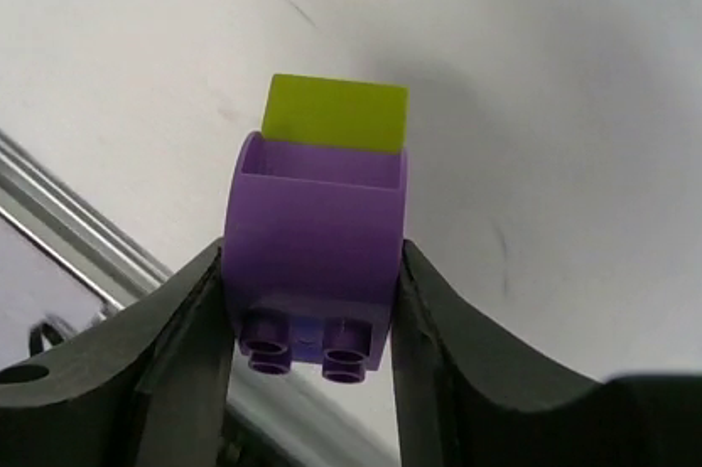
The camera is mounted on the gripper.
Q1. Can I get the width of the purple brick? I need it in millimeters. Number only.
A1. 32

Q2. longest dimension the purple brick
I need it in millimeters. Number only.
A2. 46

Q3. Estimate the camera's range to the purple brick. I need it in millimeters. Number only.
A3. 119

